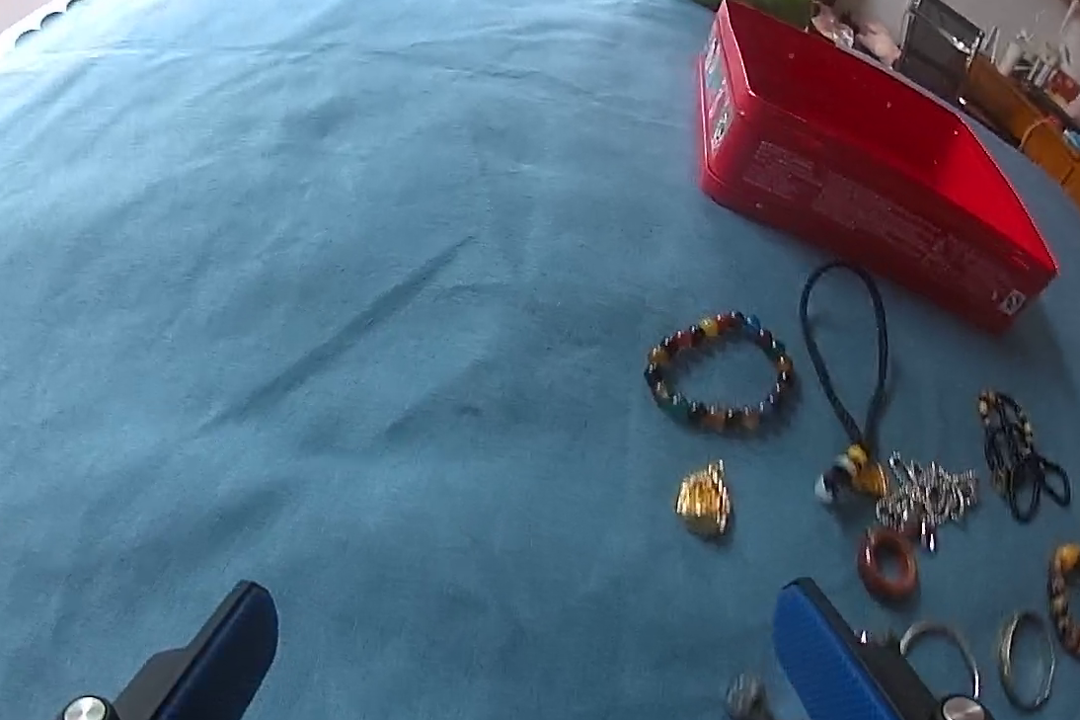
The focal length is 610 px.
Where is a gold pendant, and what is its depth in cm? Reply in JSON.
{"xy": [702, 506], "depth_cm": 20.4}
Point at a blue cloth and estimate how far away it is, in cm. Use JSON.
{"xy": [290, 270], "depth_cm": 22.7}
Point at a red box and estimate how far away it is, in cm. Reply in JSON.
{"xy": [817, 144], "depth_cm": 26.7}
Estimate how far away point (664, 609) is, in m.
0.18
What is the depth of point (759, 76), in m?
0.43
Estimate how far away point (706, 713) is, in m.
0.17
